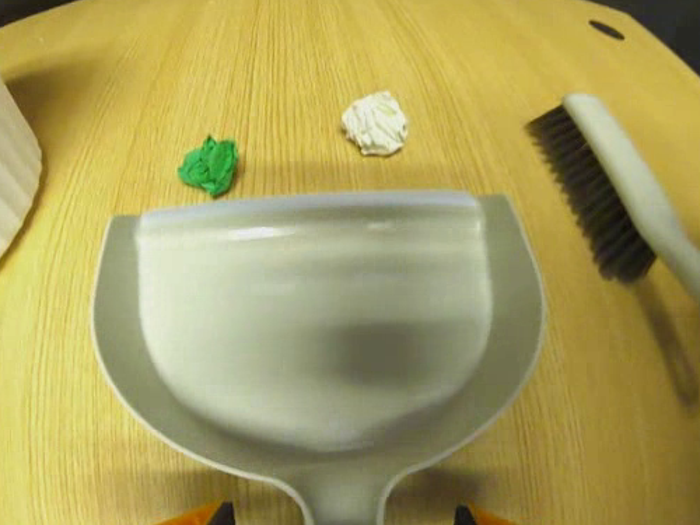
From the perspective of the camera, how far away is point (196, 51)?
0.331 meters

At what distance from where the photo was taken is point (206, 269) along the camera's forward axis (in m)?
0.212

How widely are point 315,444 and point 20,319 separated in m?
0.181

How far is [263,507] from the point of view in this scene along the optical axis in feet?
0.538

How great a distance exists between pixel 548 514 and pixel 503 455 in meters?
0.045

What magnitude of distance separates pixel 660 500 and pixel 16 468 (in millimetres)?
353

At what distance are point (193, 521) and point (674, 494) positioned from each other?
0.253 meters

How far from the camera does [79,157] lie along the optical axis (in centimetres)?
26.6

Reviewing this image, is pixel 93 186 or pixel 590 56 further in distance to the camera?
pixel 590 56

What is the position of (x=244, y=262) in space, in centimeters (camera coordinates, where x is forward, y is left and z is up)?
(21.5, 5.2, 0.1)

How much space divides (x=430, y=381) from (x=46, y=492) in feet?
0.656

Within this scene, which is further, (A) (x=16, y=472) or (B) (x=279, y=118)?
(B) (x=279, y=118)

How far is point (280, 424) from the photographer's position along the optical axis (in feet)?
0.583

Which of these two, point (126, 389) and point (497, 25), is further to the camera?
point (497, 25)

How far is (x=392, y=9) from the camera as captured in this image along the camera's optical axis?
38.3 cm

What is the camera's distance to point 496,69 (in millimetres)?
342

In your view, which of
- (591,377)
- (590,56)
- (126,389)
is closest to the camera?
(126,389)

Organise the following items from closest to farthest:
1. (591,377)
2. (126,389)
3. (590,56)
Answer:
(126,389), (591,377), (590,56)

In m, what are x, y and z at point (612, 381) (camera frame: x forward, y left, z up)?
(0.211, -0.148, -0.069)

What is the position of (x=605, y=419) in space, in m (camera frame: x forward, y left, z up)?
(0.200, -0.140, -0.090)

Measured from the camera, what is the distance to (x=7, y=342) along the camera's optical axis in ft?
0.630

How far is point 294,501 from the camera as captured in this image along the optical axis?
0.544ft
